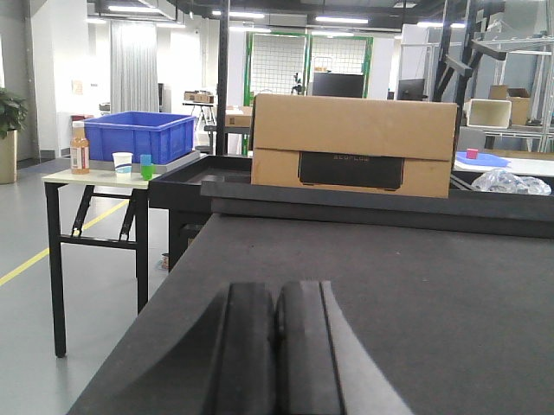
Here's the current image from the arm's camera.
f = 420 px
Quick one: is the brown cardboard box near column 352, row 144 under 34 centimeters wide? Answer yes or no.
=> Yes.
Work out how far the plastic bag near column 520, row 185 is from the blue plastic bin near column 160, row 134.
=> I get 138 centimeters.
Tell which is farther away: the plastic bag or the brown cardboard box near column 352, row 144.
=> the plastic bag
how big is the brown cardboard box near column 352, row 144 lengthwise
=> I make the brown cardboard box near column 352, row 144 about 47 centimeters.
